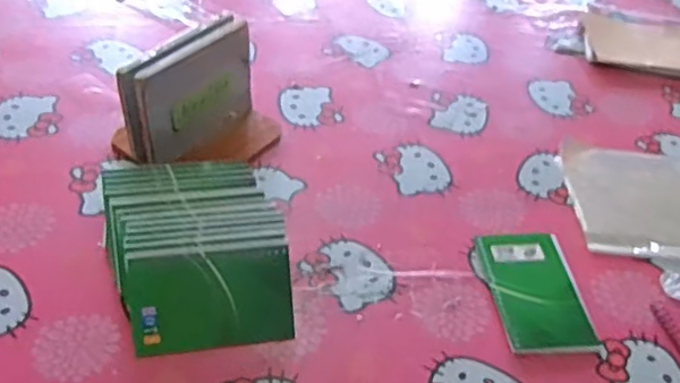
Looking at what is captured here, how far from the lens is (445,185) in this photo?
0.703 m

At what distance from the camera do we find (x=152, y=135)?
642mm

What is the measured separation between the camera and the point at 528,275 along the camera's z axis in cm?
61.4

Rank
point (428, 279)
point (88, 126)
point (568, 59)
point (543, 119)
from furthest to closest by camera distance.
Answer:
point (568, 59), point (543, 119), point (88, 126), point (428, 279)

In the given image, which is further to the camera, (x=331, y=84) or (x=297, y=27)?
(x=297, y=27)

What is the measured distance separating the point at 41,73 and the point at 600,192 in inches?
26.02

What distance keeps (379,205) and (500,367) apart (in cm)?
20.6

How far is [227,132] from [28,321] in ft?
0.962

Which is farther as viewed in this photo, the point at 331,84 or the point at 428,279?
the point at 331,84

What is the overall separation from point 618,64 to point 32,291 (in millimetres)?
778

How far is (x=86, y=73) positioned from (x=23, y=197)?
0.723 feet

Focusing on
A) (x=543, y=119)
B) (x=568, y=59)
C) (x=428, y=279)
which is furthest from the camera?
(x=568, y=59)

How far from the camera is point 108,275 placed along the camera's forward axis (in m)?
0.571

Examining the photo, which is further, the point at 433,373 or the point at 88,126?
the point at 88,126

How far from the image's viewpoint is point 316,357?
0.534m

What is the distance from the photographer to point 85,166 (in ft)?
2.207

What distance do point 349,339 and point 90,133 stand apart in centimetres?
38.1

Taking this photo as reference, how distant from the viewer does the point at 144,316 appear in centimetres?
51.9

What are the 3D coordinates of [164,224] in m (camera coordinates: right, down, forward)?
(-0.147, 0.028, 0.545)

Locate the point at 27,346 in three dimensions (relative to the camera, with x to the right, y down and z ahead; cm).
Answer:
(-25.2, 12.5, 51.8)

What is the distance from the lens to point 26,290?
554 mm

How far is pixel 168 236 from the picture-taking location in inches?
21.16

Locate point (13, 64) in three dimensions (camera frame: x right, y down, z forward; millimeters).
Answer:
(-399, -156, 792)
